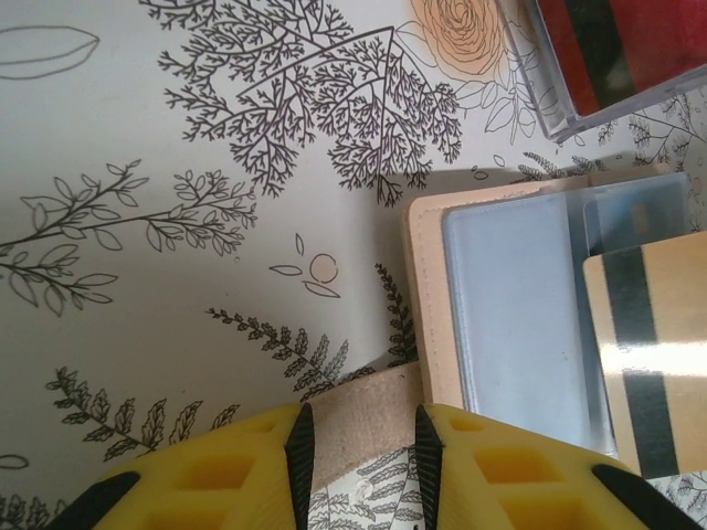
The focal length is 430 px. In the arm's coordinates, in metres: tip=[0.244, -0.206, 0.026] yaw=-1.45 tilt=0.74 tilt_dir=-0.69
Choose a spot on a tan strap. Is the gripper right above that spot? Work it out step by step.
Tan strap: at (365, 410)
Where the gripper would land: (334, 407)
Gap right in the image: about 0.009 m
Gap up in the image: about -0.002 m
Image right, in the arm's axes = (cos(yaw), sin(yaw)) = (cos(-1.45), sin(-1.45)) = (0.121, -0.993)
Image up, in the arm's axes = (-sin(yaw), cos(yaw)) = (0.993, 0.121)
Move = gap right * image right + gap up * image up = 0.009 * (0.121, -0.993) + (-0.002) * (0.993, 0.121) = (-0.001, -0.009) m
Target = tip + move = (0.244, -0.206) + (-0.001, -0.009) = (0.243, -0.215) m
Length of the move = sqrt((-0.001)^2 + (-0.009)^2) = 0.009 m
Lined up (within 0.02 m)? 0.009 < 0.02, so yes
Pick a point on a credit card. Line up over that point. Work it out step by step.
Credit card: at (657, 366)
Where the gripper would land: (334, 407)
Gap right in the image: about 0.114 m
Gap up in the image: about 0.000 m
Image right, in the arm's axes = (cos(yaw), sin(yaw)) = (cos(-1.45), sin(-1.45)) = (0.121, -0.993)
Image up, in the arm's axes = (-sin(yaw), cos(yaw)) = (0.993, 0.121)
Move = gap right * image right + gap up * image up = 0.114 * (0.121, -0.993) + 0.000 * (0.993, 0.121) = (0.014, -0.113) m
Target = tip + move = (0.244, -0.206) + (0.014, -0.113) = (0.258, -0.319) m
Length of the move = sqrt(0.014^2 + (-0.113)^2) = 0.114 m
Already lined up (within 0.02 m)? 0.114 >= 0.02, so no
